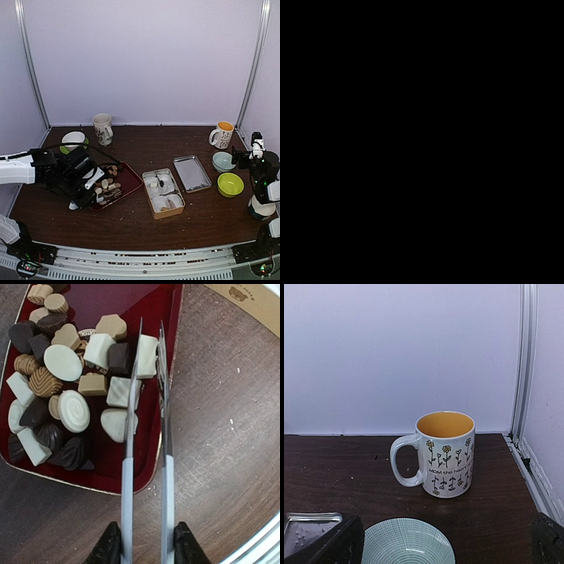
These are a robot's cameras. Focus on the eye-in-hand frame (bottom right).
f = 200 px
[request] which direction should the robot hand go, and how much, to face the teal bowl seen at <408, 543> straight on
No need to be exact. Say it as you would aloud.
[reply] Left by forty-three millimetres, down by one hundred twenty-eight millimetres.
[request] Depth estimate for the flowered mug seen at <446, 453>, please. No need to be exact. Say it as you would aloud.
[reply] Two hundred fifty-eight millimetres.
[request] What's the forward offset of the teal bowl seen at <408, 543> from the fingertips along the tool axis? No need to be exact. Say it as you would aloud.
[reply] Sixty-seven millimetres.
